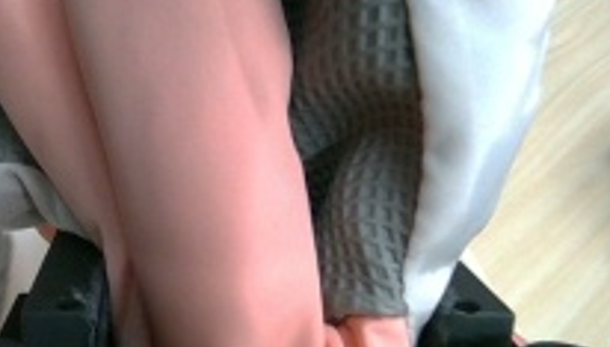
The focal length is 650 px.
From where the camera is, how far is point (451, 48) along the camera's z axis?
0.073 meters

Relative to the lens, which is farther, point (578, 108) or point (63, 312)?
point (578, 108)

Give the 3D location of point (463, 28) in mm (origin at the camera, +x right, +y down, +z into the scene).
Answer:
(16, -15, 72)

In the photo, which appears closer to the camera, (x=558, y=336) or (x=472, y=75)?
(x=472, y=75)

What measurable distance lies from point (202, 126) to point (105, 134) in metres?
0.012

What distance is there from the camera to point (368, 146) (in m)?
0.078

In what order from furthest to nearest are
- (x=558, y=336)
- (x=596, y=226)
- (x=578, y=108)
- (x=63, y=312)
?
(x=578, y=108)
(x=596, y=226)
(x=558, y=336)
(x=63, y=312)

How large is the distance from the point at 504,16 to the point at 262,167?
1.17 inches

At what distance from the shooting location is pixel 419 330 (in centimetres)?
8.1

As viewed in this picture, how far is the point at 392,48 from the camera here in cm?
7.3

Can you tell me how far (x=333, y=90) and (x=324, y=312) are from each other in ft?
0.086

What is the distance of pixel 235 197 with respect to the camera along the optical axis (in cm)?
7.1

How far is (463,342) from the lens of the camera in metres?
0.079

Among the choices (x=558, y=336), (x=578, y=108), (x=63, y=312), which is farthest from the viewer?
(x=578, y=108)

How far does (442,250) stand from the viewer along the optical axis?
0.262 feet

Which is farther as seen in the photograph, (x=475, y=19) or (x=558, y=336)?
(x=558, y=336)

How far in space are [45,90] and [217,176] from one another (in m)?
0.025

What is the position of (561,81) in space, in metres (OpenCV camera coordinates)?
(0.193, -0.070, 0.549)

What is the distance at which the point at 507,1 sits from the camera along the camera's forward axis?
7.3 cm

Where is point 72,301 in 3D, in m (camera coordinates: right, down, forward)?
(-0.027, 0.015, 0.072)

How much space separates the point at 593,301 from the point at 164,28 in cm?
44.9

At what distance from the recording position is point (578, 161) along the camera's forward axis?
1.697 ft

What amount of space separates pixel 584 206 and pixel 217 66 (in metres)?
0.474
